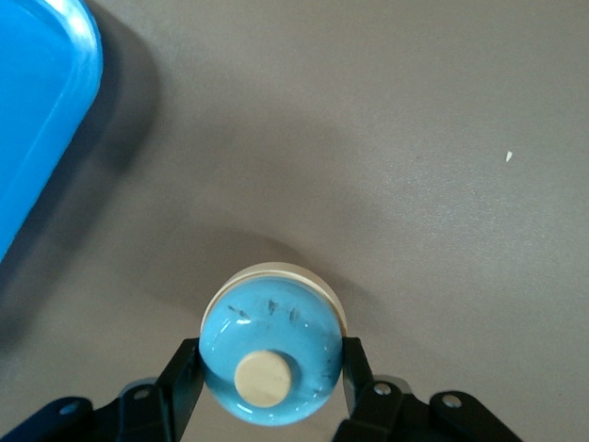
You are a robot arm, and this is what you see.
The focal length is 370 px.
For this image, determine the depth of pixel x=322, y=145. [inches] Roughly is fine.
7 in
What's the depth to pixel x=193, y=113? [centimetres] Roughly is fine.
19 cm
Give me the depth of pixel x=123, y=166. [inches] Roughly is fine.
8 in
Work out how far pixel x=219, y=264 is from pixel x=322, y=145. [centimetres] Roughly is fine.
9 cm
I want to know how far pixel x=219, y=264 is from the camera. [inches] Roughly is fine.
8 in
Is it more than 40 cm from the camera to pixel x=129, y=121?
No
